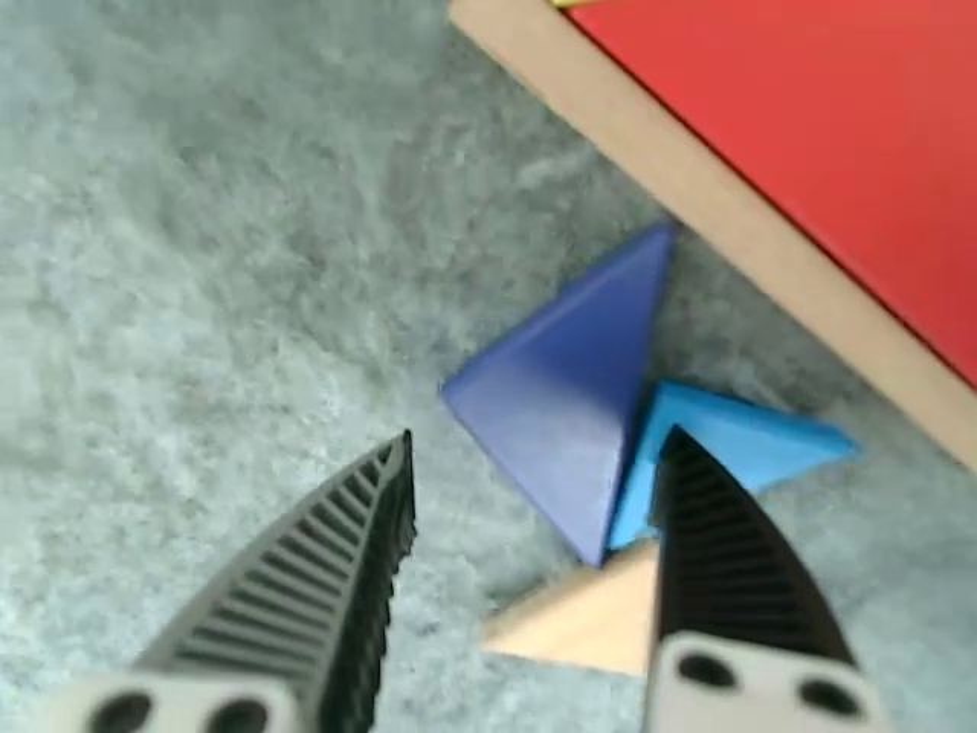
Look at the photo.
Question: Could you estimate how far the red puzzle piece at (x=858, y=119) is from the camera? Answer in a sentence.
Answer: The red puzzle piece at (x=858, y=119) is at a depth of 0.099 m.

